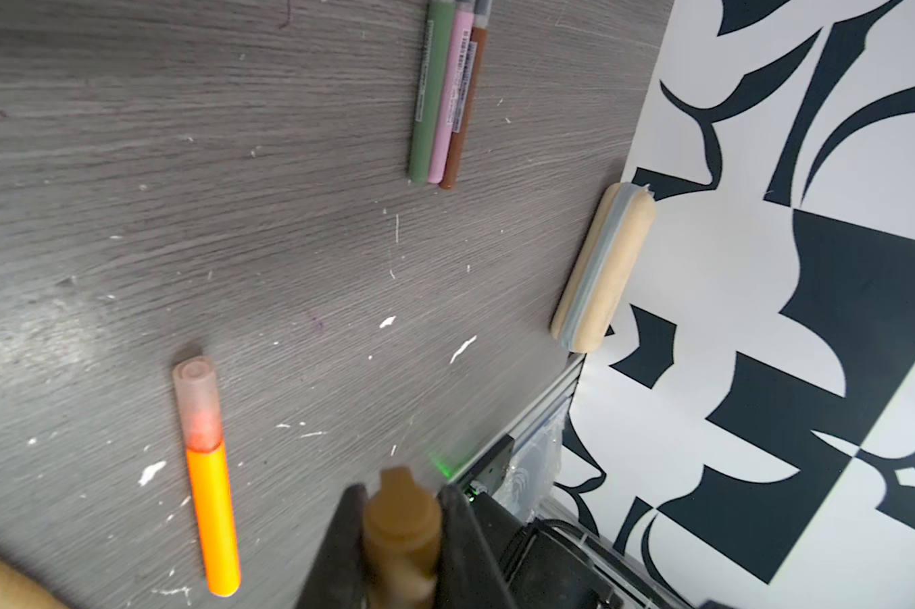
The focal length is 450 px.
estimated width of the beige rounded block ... 0.057 meters
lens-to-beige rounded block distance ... 0.471 meters
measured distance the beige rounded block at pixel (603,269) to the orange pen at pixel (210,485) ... 0.411 meters
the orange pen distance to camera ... 0.195 meters
